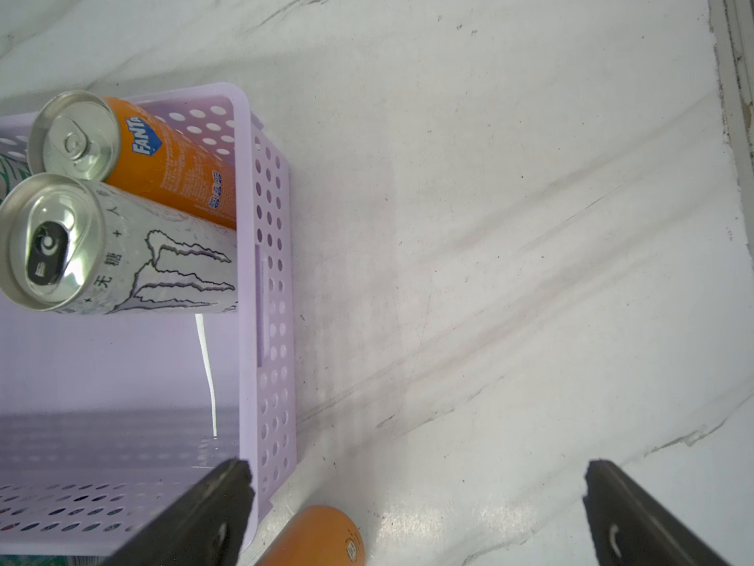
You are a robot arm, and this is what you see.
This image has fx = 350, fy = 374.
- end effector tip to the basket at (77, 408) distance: 35.8 centimeters
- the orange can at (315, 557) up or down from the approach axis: down
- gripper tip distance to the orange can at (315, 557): 16.1 centimeters
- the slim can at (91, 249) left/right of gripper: left
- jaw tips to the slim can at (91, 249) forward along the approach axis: 7.0 centimeters
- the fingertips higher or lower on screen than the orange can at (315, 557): higher
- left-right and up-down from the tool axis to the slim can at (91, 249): left by 13.6 centimeters; up by 3.5 centimeters
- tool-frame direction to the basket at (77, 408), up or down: down
